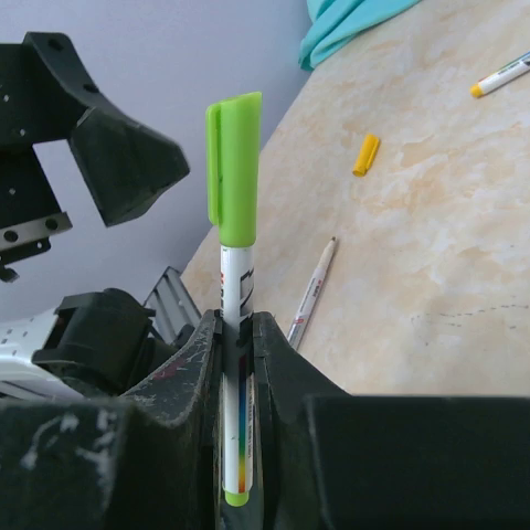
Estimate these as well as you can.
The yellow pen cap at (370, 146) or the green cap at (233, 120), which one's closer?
the green cap
